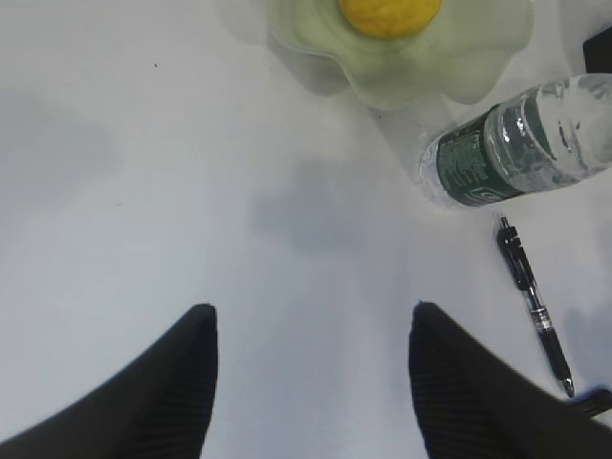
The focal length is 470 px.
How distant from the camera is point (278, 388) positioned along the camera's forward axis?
303 millimetres

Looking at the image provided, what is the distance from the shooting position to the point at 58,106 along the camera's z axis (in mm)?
288

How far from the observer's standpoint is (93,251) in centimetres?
28.2

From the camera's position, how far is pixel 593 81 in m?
0.243

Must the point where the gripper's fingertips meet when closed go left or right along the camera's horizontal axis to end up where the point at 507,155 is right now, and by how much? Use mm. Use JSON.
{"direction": "right", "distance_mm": 114}

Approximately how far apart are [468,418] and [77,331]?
0.251m

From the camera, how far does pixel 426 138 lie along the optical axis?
0.366 metres

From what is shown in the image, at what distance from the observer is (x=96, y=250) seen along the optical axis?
11.13 inches

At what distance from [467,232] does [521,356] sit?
103 millimetres

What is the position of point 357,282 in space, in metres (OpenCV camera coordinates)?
(0.036, 0.048, 0.330)

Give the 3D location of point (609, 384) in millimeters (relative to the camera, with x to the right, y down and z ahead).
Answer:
(247, 139, 386)

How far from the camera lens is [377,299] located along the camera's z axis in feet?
1.093

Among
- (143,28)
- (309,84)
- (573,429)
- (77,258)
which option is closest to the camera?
(573,429)

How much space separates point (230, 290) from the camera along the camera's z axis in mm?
303

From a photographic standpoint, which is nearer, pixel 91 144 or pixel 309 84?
pixel 91 144

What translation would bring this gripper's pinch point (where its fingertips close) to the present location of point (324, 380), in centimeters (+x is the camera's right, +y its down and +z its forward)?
(1.0, 7.8, 19.3)

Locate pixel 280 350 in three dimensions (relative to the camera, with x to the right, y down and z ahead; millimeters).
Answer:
(-17, 89, 307)

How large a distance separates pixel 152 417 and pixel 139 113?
261 millimetres

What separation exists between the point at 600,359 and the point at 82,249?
0.398m

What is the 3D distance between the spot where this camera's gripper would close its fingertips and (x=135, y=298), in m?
0.197

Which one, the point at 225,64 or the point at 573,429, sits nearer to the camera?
the point at 573,429

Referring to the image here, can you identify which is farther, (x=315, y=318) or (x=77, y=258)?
(x=315, y=318)

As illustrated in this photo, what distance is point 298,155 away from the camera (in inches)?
13.06

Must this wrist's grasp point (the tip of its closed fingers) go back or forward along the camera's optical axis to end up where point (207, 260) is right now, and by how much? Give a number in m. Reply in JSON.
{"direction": "forward", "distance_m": 0.181}

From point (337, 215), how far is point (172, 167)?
0.116 meters

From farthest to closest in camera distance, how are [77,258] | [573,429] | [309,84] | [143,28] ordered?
[309,84] → [143,28] → [77,258] → [573,429]

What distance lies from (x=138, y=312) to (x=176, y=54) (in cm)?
16.9
